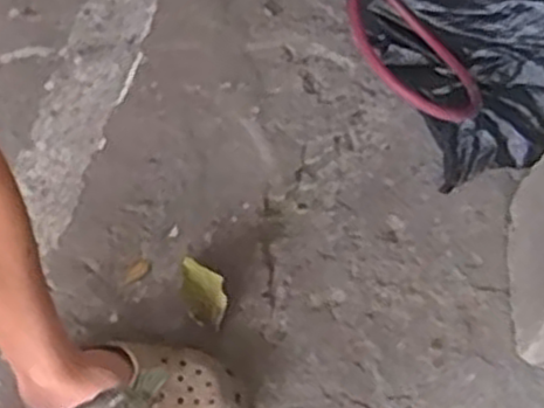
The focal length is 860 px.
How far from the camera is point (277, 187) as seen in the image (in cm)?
111.4

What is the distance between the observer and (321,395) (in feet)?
3.189

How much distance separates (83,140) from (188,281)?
273mm

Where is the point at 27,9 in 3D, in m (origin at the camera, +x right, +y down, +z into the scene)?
(-0.363, -0.289, 1.320)

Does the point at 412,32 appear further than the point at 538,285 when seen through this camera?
Yes

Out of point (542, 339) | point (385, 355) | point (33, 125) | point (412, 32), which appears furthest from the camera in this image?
point (33, 125)

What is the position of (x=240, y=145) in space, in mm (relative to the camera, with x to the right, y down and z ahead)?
(-41, -77, 1153)

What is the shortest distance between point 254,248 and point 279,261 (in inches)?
1.42

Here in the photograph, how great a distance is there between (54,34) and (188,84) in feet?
0.768

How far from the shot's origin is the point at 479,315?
3.267ft

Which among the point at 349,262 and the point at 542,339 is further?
the point at 349,262

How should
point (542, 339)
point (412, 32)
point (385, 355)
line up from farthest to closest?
point (412, 32) → point (385, 355) → point (542, 339)

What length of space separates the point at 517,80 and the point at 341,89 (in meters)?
0.243

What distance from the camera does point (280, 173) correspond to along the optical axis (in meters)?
1.124

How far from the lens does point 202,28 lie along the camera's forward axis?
125.8cm

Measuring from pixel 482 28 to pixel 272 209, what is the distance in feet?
1.117

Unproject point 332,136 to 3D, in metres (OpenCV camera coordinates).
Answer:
(0.081, -0.090, 1.148)

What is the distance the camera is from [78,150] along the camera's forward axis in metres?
1.178

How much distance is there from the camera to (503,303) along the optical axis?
39.33 inches

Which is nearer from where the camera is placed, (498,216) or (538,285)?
(538,285)

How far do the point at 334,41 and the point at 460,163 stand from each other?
280 millimetres

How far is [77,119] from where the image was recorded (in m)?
1.203

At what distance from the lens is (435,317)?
0.997 meters
